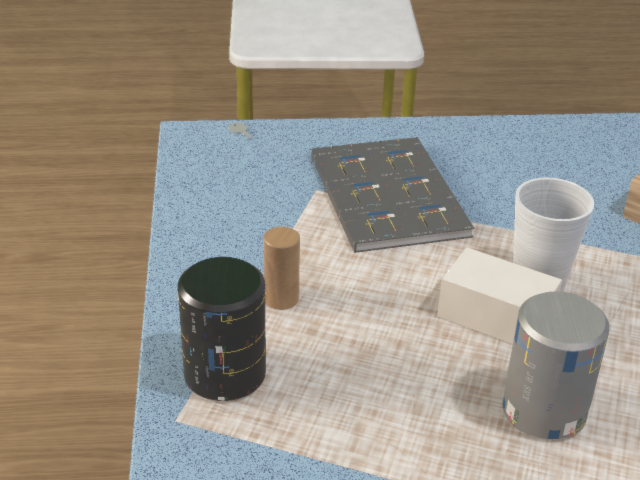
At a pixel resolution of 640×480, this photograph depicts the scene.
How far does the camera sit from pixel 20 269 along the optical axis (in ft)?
7.924

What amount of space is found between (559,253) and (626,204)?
0.202 metres

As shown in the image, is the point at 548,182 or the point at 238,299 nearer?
the point at 238,299

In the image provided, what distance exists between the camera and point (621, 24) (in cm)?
359.9

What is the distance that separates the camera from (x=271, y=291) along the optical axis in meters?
1.009

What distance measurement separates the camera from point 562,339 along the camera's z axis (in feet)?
2.722

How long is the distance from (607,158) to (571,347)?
0.502 meters

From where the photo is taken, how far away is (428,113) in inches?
120.43

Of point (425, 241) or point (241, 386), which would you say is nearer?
point (241, 386)

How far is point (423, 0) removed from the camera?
3.722 m

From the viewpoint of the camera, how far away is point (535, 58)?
3369 millimetres

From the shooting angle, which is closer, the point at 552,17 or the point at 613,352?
the point at 613,352

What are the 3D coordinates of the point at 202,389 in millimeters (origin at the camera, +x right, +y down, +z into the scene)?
(-103, 131, 910)

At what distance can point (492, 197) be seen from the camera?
1191 mm

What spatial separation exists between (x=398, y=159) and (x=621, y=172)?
0.879ft

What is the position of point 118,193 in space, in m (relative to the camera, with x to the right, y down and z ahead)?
(-0.519, -0.120, 2.680)

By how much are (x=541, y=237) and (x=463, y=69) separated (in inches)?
93.77
